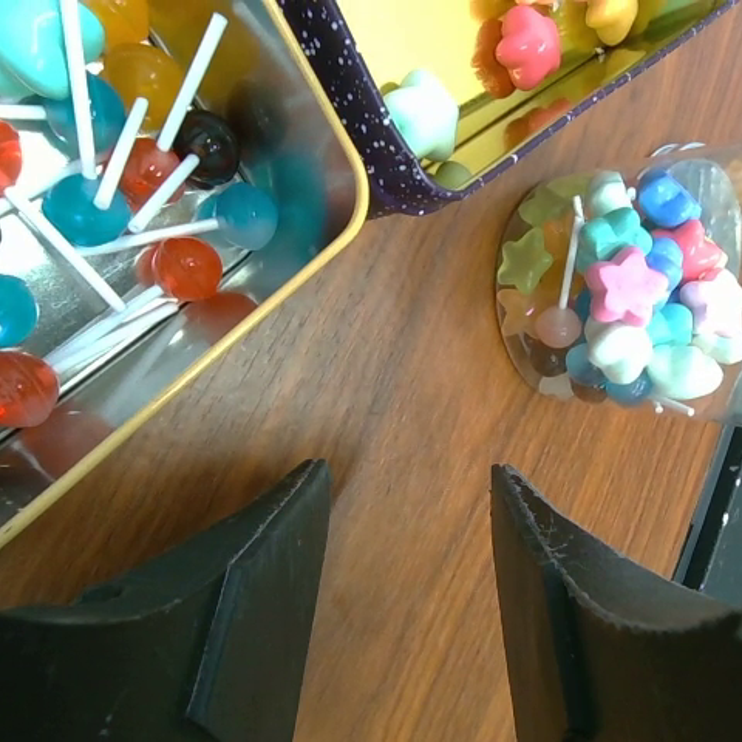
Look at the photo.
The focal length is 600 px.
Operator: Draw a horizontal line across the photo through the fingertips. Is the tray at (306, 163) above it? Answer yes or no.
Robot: yes
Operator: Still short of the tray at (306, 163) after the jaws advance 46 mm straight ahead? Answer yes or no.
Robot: no
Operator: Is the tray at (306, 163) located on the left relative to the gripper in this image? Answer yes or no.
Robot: yes
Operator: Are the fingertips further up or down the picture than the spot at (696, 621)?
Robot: up
